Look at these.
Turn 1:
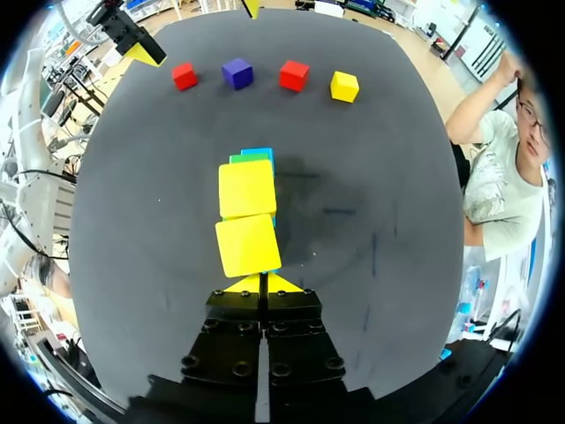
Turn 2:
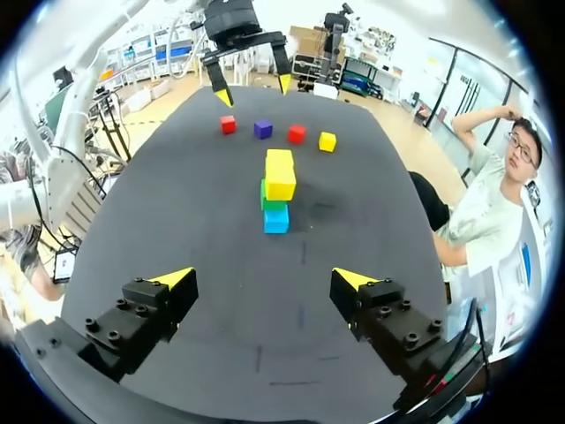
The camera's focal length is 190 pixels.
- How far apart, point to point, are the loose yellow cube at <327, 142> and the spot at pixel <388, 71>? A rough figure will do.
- ~400 centimetres
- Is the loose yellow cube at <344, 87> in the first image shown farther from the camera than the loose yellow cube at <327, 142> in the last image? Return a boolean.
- false
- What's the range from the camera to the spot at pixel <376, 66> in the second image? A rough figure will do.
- ~246 centimetres
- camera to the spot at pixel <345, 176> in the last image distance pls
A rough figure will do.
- ~34 centimetres
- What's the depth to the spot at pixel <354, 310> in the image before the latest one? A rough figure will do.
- ~17 centimetres
